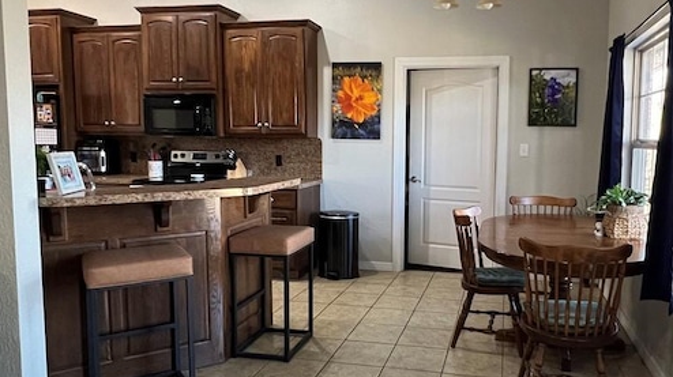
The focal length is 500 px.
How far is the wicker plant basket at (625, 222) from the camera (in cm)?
284.8
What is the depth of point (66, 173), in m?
2.469
